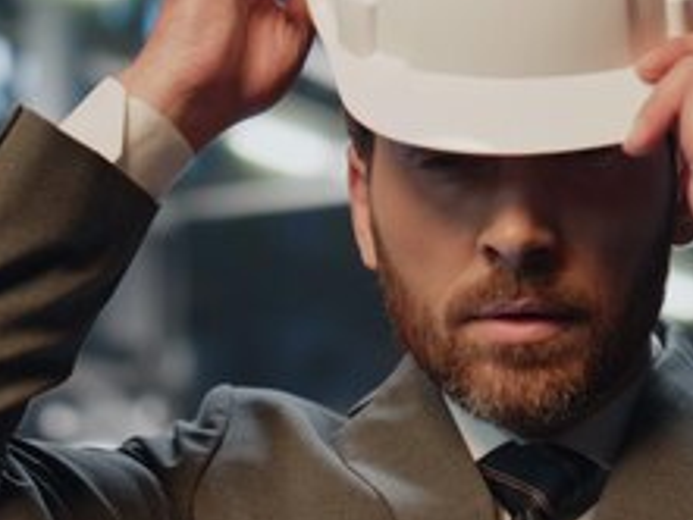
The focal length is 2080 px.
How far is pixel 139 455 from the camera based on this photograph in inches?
58.4

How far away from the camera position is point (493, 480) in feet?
4.56

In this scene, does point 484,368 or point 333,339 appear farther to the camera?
point 333,339

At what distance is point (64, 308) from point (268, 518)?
0.65 ft

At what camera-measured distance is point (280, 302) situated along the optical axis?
36.6 feet

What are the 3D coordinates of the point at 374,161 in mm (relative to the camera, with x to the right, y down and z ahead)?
(20, -68, 1446)

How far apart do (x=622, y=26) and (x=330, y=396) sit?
31.7ft

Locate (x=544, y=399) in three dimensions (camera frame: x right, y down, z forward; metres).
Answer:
(0.12, 0.09, 1.31)

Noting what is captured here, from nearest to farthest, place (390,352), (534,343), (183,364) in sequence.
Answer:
(534,343) < (183,364) < (390,352)

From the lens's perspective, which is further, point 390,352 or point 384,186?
point 390,352

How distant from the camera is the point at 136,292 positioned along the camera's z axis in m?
9.10

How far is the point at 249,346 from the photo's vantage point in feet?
36.1

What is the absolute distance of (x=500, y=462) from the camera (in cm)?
139

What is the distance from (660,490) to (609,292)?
0.44 feet

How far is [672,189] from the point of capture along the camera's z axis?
54.9 inches

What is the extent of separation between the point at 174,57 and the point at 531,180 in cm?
27

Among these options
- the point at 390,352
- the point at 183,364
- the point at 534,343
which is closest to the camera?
the point at 534,343

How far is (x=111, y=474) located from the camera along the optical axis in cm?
145

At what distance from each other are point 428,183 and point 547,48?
0.39ft

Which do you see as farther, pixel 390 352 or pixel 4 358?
pixel 390 352

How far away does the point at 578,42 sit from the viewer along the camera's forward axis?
1.37 meters

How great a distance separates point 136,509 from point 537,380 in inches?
12.1

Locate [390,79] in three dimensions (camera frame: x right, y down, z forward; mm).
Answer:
(30, -122, 1414)
